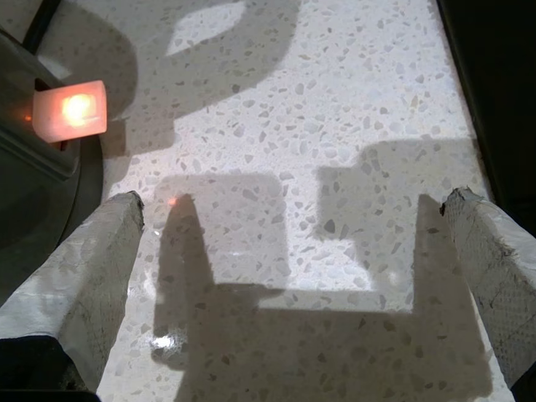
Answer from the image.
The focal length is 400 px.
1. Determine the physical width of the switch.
~2.3 cm.
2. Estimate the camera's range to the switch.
~12.3 cm.
